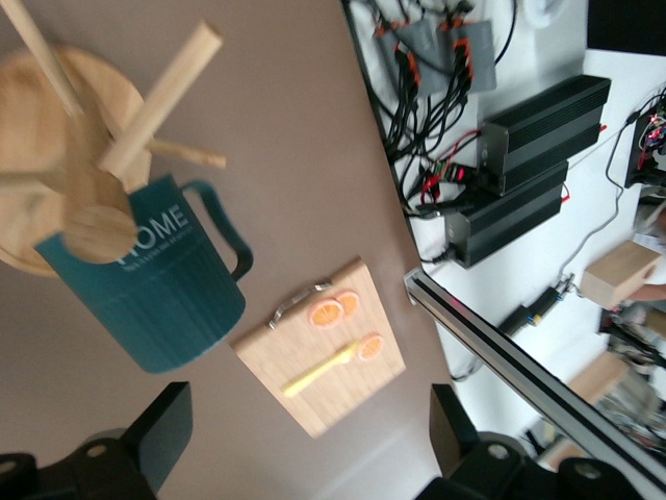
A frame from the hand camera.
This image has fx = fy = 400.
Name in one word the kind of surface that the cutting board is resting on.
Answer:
Table
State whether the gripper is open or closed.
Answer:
Open
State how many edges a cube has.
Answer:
Twelve edges
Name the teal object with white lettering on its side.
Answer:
A mug
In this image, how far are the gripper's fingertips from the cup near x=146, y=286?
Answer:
About 0.111 m.
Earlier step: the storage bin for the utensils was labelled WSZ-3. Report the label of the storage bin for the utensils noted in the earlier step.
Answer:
The storage bin for the utensils was labelled WSZ-3.
